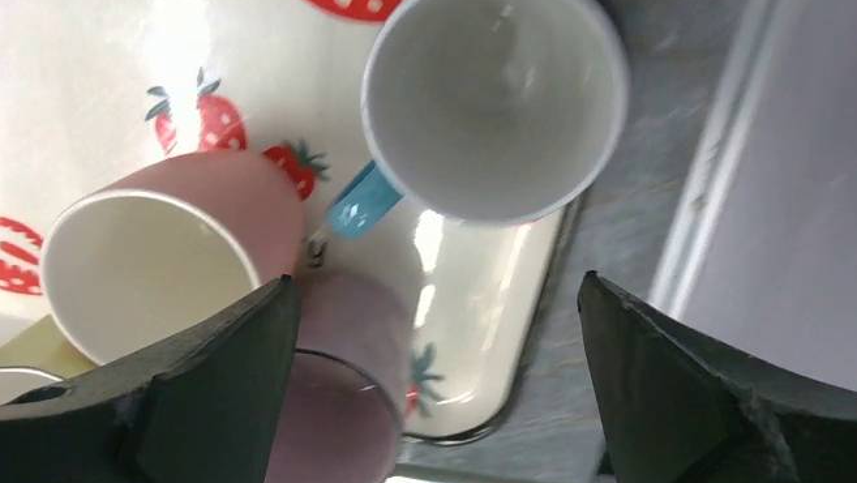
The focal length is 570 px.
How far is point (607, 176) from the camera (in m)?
0.293
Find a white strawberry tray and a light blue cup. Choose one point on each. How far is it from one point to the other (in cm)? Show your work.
White strawberry tray: pixel (123, 37), depth ~ 27.1 cm
Light blue cup: pixel (495, 76), depth ~ 27.1 cm
Difference across the image ~ 18.1 cm
Depth difference = 27.1 - 27.1 = 0.0 cm
Straight-line distance = sqrt(difference across the image**2 + depth difference**2) = sqrt(18.1**2 + 0.0**2) = 18.1 cm
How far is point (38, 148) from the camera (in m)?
0.292
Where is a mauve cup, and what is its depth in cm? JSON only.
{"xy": [338, 435], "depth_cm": 29.7}
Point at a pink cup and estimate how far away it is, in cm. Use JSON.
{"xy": [172, 242], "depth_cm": 26.5}
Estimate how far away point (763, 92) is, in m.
0.277
